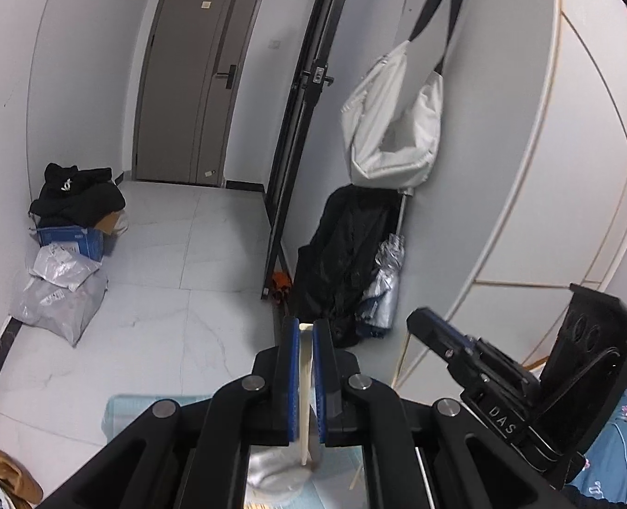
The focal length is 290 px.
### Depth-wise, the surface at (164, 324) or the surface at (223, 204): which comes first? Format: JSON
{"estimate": "surface at (164, 324)"}

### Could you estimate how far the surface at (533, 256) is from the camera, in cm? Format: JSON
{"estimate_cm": 46.5}

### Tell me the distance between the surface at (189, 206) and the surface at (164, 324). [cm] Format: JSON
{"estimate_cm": 120.1}

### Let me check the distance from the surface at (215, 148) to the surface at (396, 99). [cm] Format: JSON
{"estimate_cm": 212.1}

